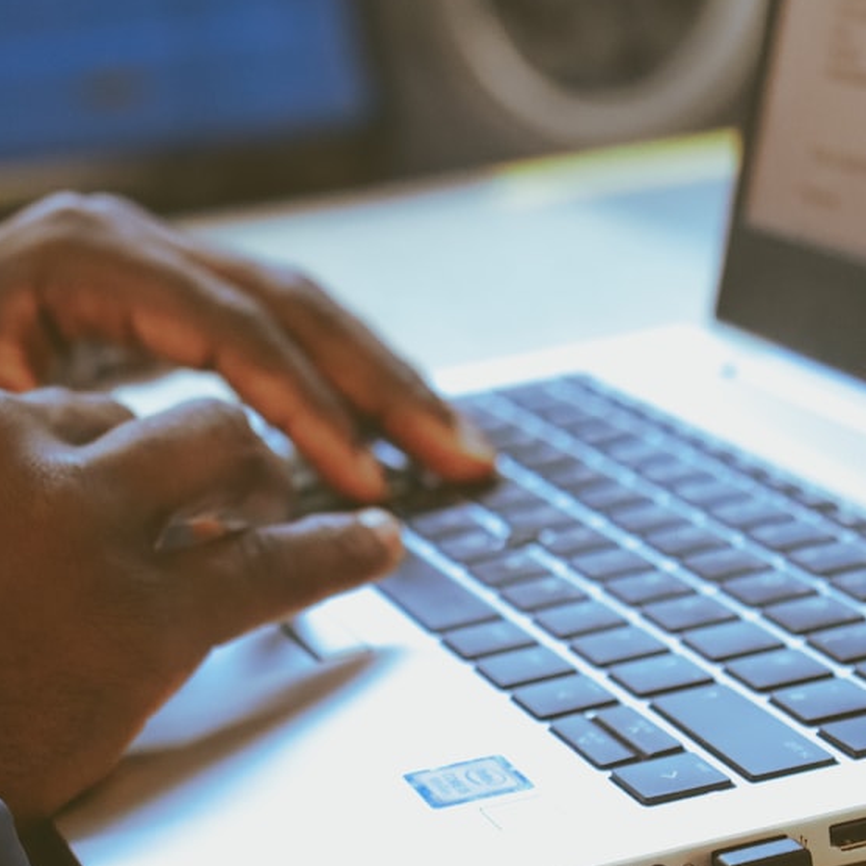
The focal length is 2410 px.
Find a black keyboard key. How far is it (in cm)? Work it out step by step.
Location: (742, 732)
Edge pixels: (659, 698), (827, 765)
Apparent size = sqrt((827 - 659)^2 + (765 - 698)^2) = 181 px
Real size ≈ 3.1 cm
Distance from the camera = focal length * real size / apparent size = 2410 * 3.1 / 181 = 41.3 cm
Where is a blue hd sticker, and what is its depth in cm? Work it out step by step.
Location: (468, 781)
Edge pixels: (413, 787), (530, 781)
Apparent size = sqrt((530 - 413)^2 + (787 - 781)^2) = 117 px
Real size ≈ 2.0 cm
Distance from the camera = focal length * real size / apparent size = 2410 * 2.0 / 117 = 41.2 cm
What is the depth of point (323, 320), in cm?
54.4
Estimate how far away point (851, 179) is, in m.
0.550
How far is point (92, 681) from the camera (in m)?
0.415
